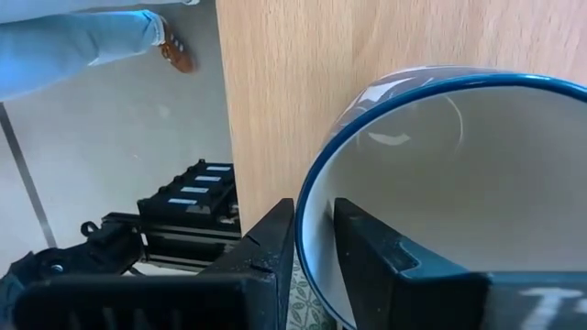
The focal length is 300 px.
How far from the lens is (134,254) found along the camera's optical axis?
437mm

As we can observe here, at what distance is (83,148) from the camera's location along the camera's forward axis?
156.8 cm

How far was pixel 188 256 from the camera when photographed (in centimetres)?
44.3

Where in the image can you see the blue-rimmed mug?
(459, 183)

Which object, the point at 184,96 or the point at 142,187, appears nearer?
the point at 184,96

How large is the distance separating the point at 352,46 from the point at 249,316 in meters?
0.157

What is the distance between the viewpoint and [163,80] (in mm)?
1305

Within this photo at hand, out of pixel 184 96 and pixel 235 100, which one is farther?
pixel 184 96

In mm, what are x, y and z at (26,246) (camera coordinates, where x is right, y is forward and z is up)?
(-1819, 2019, -554)

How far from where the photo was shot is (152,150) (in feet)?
4.773

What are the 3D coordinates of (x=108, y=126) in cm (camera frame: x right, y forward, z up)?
(-91.0, 147.2, 19.1)

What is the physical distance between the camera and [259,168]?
7.95 inches

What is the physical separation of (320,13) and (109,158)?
168.9 cm

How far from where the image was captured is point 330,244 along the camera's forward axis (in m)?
0.107

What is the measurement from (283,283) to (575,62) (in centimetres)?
18.2

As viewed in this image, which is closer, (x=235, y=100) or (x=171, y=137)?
(x=235, y=100)

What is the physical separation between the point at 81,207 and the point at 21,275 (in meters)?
1.708

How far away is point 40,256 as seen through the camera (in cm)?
34.1
